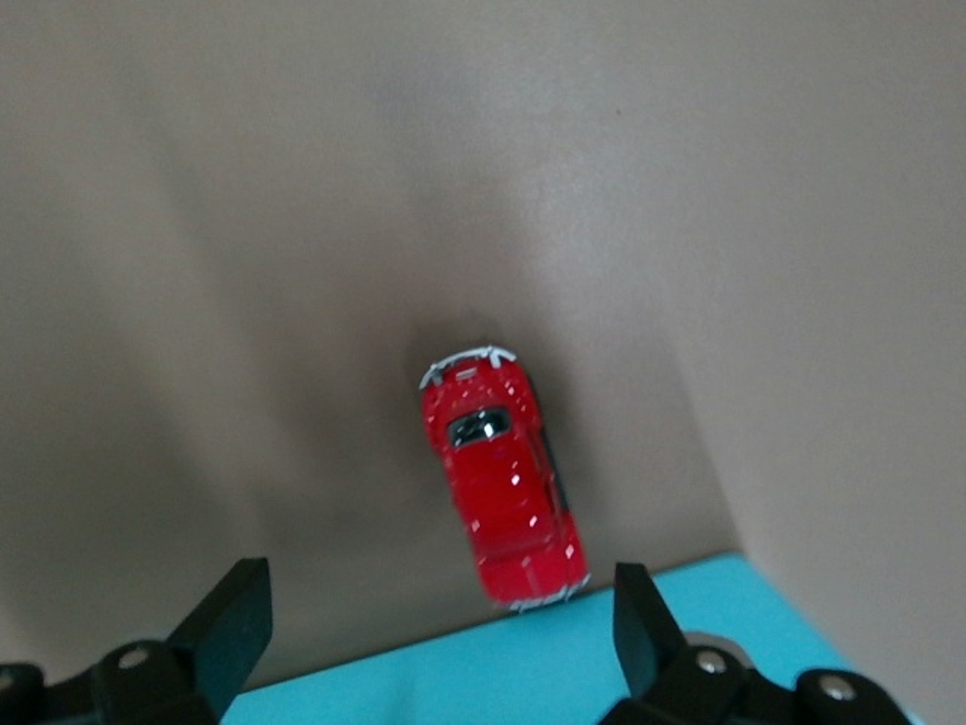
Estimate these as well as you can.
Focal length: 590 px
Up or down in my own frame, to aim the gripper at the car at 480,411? up
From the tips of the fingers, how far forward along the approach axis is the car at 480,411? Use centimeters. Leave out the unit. 5.9
